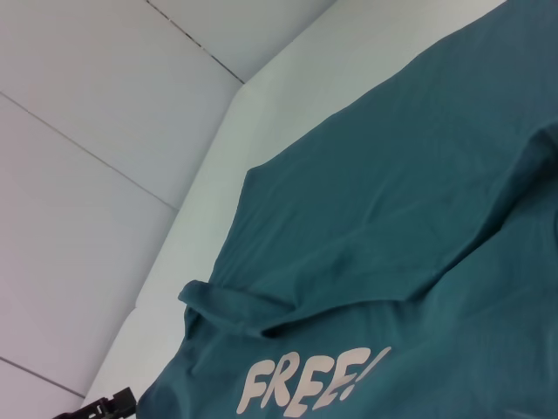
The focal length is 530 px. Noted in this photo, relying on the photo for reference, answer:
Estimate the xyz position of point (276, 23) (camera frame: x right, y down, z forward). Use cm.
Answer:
(-1.5, -38.6, 108.9)

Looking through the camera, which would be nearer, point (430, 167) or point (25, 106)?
point (430, 167)

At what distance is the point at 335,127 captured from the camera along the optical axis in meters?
0.667

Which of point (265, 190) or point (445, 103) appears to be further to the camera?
point (265, 190)

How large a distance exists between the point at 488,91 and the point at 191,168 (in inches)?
29.53

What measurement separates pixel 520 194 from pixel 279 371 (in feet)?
0.793

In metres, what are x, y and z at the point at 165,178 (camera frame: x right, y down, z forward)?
(-0.239, -0.066, 1.063)

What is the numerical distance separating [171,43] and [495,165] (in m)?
0.921

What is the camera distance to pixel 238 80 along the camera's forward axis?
4.065 ft

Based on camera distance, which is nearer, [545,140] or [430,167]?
[545,140]

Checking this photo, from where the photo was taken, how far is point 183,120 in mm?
1125

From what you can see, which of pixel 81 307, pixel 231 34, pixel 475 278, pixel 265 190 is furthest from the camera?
pixel 231 34

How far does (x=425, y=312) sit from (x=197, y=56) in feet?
3.179

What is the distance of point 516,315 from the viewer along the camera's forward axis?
0.962 ft

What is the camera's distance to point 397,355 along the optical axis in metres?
0.355

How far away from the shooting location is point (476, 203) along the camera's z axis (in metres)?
0.380

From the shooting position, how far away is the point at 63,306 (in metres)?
0.884

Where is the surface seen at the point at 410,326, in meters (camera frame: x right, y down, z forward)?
(0.086, 0.078, 0.363)

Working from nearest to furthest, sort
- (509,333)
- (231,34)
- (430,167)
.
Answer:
(509,333)
(430,167)
(231,34)

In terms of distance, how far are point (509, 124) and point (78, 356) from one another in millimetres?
757

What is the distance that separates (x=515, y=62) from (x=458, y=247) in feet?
0.604

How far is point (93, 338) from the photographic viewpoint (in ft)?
2.945

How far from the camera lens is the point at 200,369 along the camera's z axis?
0.569 metres
